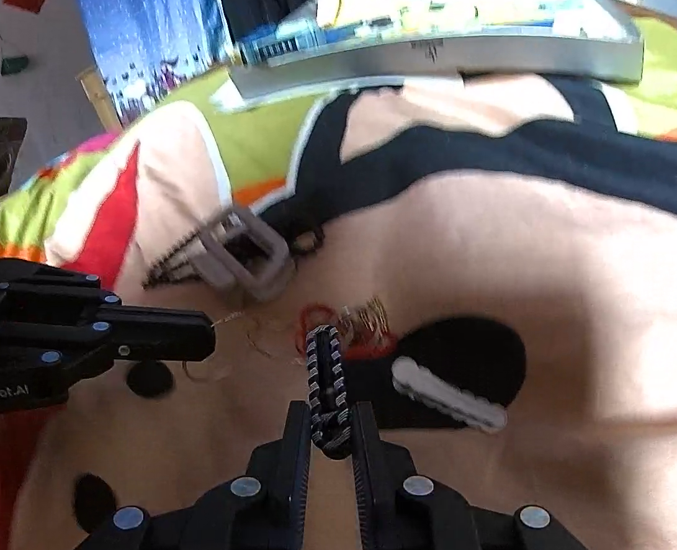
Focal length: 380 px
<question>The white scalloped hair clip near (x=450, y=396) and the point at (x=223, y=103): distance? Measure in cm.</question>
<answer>approx. 32.8 cm</answer>
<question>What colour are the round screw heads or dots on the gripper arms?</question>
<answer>They are a pale bluish grey.</answer>
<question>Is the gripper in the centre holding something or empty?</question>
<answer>It is holding a small loop with a striped, braided look between its jaws.</answer>
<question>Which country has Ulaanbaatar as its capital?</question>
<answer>Mongolia</answer>
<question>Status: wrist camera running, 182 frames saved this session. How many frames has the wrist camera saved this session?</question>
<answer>182 frames</answer>
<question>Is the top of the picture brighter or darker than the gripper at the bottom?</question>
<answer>The top is brighter, with the tray area there looking washed out by light.</answer>
